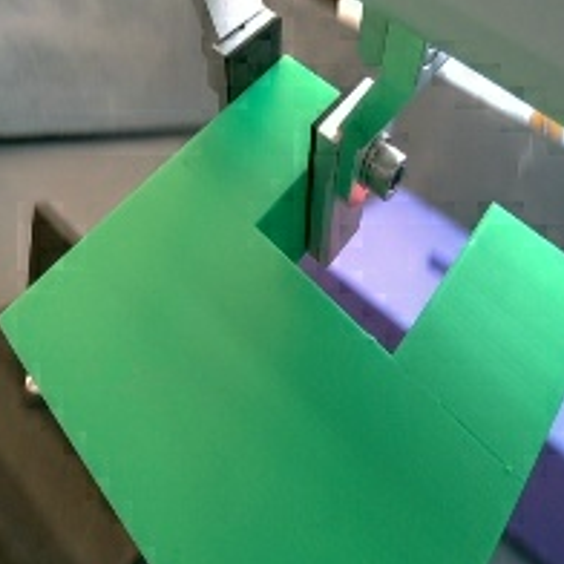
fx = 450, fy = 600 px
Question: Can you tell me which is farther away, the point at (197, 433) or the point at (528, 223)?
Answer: The point at (528, 223).

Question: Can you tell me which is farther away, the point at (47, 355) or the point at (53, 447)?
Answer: The point at (53, 447).

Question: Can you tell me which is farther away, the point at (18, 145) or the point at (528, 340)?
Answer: The point at (18, 145).

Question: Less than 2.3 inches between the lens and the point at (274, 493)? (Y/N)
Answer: N.

